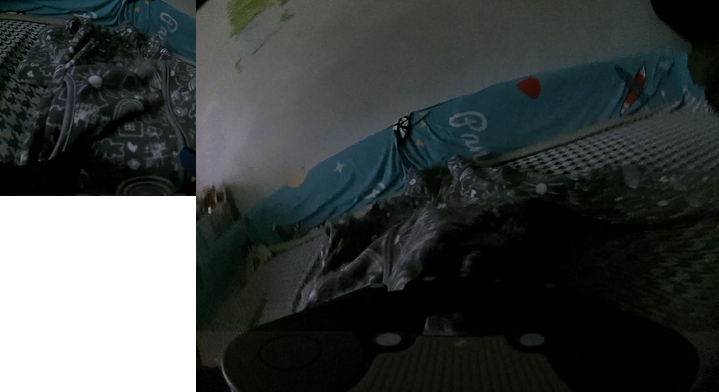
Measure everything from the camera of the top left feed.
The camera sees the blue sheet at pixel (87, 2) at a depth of 45.9 cm.
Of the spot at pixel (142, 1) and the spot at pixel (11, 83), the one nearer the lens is the spot at pixel (11, 83).
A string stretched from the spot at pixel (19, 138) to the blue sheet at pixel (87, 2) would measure 44.9 cm.
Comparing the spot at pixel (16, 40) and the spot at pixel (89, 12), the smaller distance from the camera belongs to the spot at pixel (16, 40).
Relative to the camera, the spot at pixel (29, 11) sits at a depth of 44.6 cm.
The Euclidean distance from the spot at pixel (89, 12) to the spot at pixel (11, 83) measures 35.8 cm.
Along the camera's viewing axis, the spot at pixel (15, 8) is 42.9 cm out.
